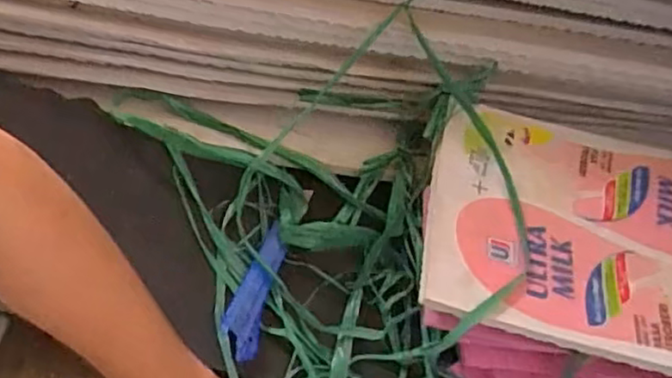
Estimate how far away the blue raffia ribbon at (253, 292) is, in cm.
51.1
